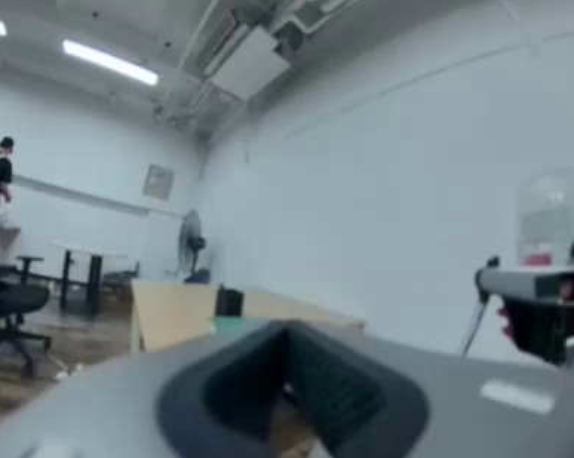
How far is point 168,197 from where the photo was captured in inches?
137.29

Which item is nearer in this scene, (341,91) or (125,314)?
(341,91)

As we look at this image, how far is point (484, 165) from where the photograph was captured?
31.40 inches

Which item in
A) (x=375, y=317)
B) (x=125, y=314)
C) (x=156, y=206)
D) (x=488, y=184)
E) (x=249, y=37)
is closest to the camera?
(x=488, y=184)

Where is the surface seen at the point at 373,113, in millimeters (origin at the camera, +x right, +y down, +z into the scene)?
(573, -758, 1310)

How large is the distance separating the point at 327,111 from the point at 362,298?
55.73 inches

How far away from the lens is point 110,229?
2.94 metres

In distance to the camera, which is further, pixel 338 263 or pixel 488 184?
pixel 338 263

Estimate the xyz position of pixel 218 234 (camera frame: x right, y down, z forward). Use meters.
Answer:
(-0.835, 0.079, 2.675)

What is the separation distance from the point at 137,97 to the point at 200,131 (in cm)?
124.8

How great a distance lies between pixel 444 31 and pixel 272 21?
54.10 inches

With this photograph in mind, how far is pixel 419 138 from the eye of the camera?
1.06 m

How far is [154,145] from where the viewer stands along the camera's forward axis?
3297 mm

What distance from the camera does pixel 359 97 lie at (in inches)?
55.88

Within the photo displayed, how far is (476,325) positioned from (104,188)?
4.05 meters

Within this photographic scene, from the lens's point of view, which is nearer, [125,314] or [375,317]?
[375,317]

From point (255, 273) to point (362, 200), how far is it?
1.13 meters

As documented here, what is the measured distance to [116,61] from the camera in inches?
65.62

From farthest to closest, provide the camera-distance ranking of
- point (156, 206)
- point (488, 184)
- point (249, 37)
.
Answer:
point (156, 206) > point (249, 37) > point (488, 184)

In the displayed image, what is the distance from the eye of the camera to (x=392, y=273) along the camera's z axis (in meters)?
1.07

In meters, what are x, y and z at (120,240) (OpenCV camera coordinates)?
(-2.598, 0.226, 3.039)

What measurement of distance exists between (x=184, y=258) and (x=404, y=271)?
7.551ft

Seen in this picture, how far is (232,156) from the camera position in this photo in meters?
2.87
